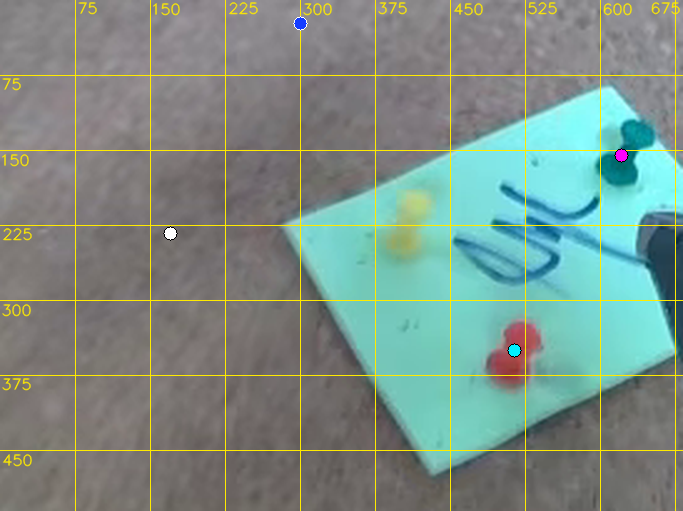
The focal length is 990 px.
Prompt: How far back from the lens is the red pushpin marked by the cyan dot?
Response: 17.5 centimeters.

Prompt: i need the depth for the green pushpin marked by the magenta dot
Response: 19.5 centimeters.

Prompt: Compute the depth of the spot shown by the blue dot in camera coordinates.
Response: 20.7 centimeters.

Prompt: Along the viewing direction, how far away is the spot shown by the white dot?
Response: 18.1 centimeters.

